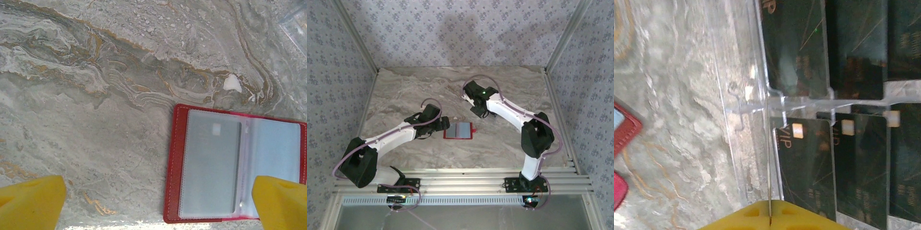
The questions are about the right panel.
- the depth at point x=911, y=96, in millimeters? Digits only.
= 293
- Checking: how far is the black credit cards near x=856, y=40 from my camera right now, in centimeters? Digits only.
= 14.4
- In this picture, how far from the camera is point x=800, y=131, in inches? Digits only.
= 6.8
